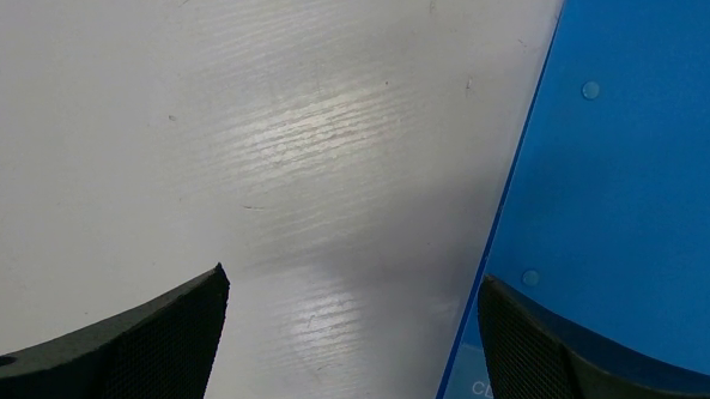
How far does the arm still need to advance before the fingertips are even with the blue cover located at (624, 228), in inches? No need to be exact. 2 in
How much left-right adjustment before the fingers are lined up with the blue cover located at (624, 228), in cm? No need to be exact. 12 cm right
